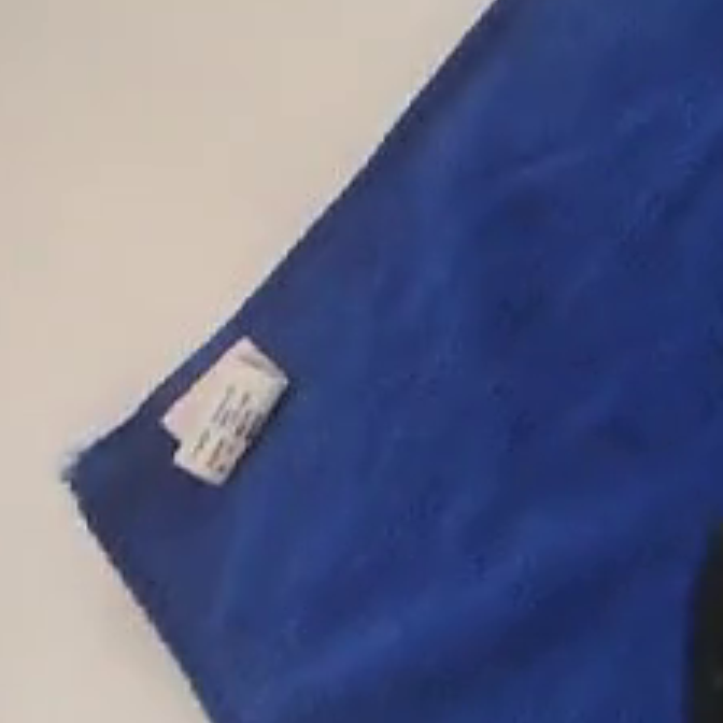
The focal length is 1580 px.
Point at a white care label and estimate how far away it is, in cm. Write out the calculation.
Position in the image: (217, 417)
Edge pixels: (180, 468), (264, 353)
Apparent size = sqrt((264 - 180)^2 + (468 - 353)^2) = 142 px
Real size ≈ 3.4 cm
Distance from the camera = focal length * real size / apparent size = 1580 * 3.4 / 142 = 37.8 cm
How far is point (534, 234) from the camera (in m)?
0.347
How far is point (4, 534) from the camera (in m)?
0.414
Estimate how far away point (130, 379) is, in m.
0.409
